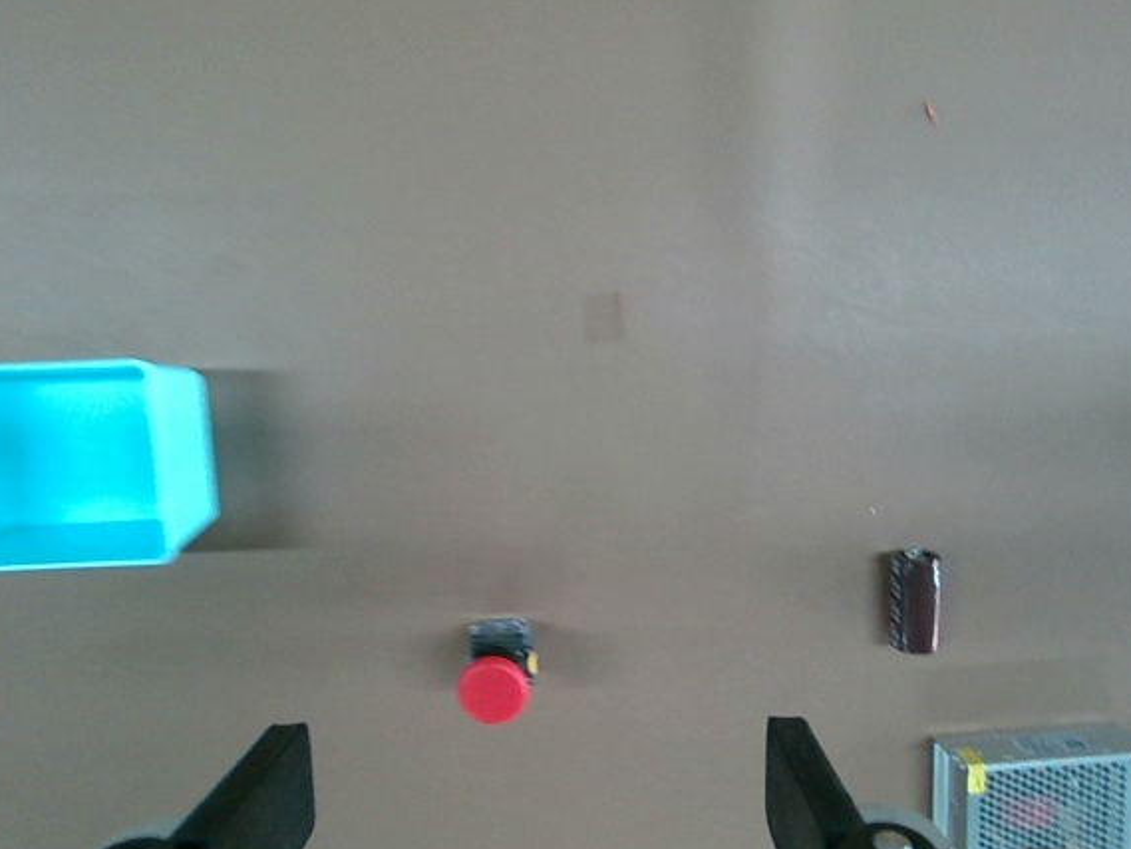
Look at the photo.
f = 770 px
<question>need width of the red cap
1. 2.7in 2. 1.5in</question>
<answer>2</answer>
